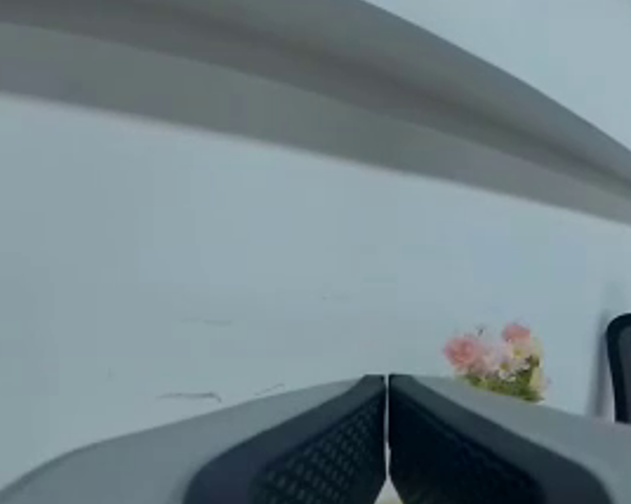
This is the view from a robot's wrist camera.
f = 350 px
Q: What distance separates the point at [321, 378] from the camera? No need to be exact. Say it as you would aloud.
A: five hundred twenty-nine millimetres
Q: From this vantage point, how far off is the point at [163, 24]? No need to be exact. Say it as you would aloud.
A: four hundred thirty-one millimetres
Q: Give me the direct distance from the point at [321, 378] to the point at [319, 264]. No need to be exact. Say it as you would aloud.
A: one hundred sixty-nine millimetres
Q: Can you measure the point at [163, 24] to the point at [279, 215]? No need to be exact. Say it as you would aloud.
A: three hundred fifteen millimetres
Q: Say how far the point at [629, 109] is from the point at [107, 128]. No need to be exact. Say it as you would aloud.
A: one thousand two hundred eleven millimetres
Q: What's the distance from my viewpoint to the point at [575, 137]? No need to be exact. Say it as you would aloud.
A: six hundred seventy-six millimetres
